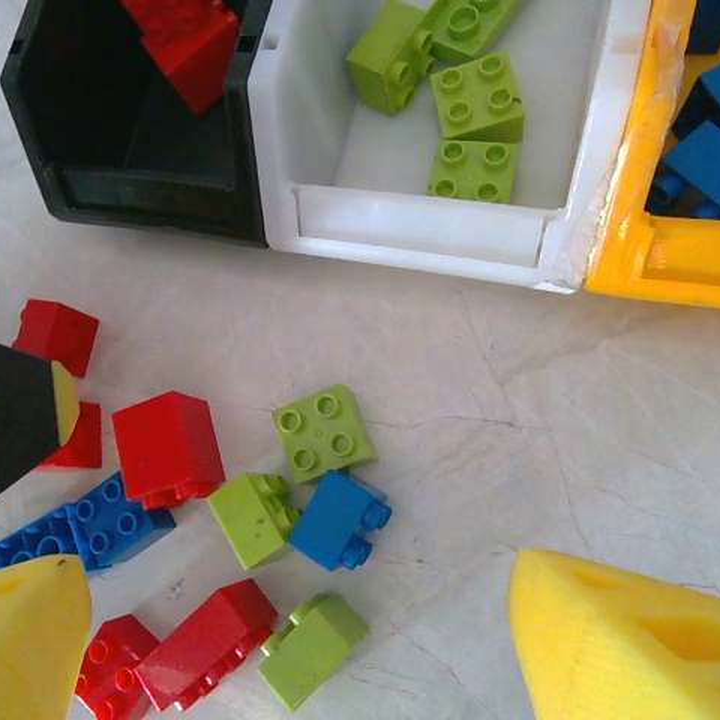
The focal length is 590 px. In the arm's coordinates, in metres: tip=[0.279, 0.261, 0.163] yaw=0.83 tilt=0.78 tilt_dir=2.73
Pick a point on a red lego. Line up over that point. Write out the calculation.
Red lego: at (182, 36)
Going straight down, the gripper lands at: (414, 547)
Offset right in the picture ~ -0.088 m
Offset up in the picture ~ 0.234 m
Picture right, in the arm's axes = (cos(yaw), sin(yaw)) = (cos(0.83), sin(0.83)) = (0.675, 0.738)
Picture up, in the arm's axes = (-sin(yaw), cos(yaw)) = (-0.738, 0.675)
Move = offset right * picture right + offset up * picture up = -0.088 * (0.675, 0.738) + 0.234 * (-0.738, 0.675) = (-0.232, 0.093) m
Target = tip + move = (0.279, 0.261) + (-0.232, 0.093) = (0.047, 0.354) m
Distance to move = sqrt((-0.232)**2 + 0.093**2) = 0.250 m
Lined up before the move (within 0.02 m)? 0.250 >= 0.02, so no
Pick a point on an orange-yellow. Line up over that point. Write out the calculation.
Orange-yellow: at (669, 248)
Going straight down, the gripper lands at: (414, 547)
Offset right in the picture ~ 0.090 m
Offset up in the picture ~ 0.091 m
Picture right, in the arm's axes = (cos(yaw), sin(yaw)) = (cos(0.83), sin(0.83)) = (0.675, 0.738)
Picture up, in the arm's axes = (-sin(yaw), cos(yaw)) = (-0.738, 0.675)
Move = offset right * picture right + offset up * picture up = 0.090 * (0.675, 0.738) + 0.091 * (-0.738, 0.675) = (-0.006, 0.128) m
Target = tip + move = (0.279, 0.261) + (-0.006, 0.128) = (0.273, 0.389) m
Distance to move = sqrt((-0.006)**2 + 0.128**2) = 0.128 m
Lined up before the move (within 0.02 m)? 0.128 >= 0.02, so no
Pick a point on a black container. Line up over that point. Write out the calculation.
Black container: at (137, 197)
Going straight down, the gripper lands at: (414, 547)
Offset right in the picture ~ -0.108 m
Offset up in the picture ~ 0.152 m
Picture right, in the arm's axes = (cos(yaw), sin(yaw)) = (cos(0.83), sin(0.83)) = (0.675, 0.738)
Picture up, in the arm's axes = (-sin(yaw), cos(yaw)) = (-0.738, 0.675)
Move = offset right * picture right + offset up * picture up = -0.108 * (0.675, 0.738) + 0.152 * (-0.738, 0.675) = (-0.185, 0.023) m
Target = tip + move = (0.279, 0.261) + (-0.185, 0.023) = (0.094, 0.284) m
Distance to move = sqrt((-0.185)**2 + 0.023**2) = 0.186 m
Lined up before the move (within 0.02 m)? 0.186 >= 0.02, so no
